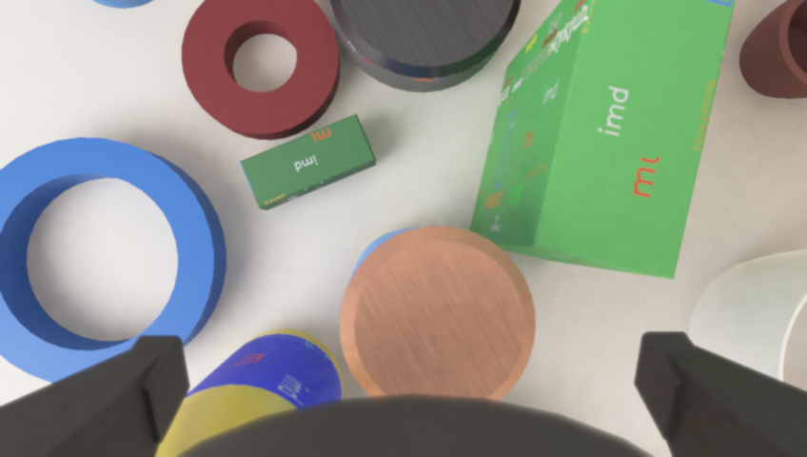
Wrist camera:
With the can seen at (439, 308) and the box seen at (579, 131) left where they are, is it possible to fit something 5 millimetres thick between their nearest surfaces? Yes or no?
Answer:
Yes.
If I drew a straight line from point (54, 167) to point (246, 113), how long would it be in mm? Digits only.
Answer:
83
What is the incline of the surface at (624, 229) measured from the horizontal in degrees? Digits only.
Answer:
0
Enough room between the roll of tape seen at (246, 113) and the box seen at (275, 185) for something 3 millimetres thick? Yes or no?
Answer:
Yes.
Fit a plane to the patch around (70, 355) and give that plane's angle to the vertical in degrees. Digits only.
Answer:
89
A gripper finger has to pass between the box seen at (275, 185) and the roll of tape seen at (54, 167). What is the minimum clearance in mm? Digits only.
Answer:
22
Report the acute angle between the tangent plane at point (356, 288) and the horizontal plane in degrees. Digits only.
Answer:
45
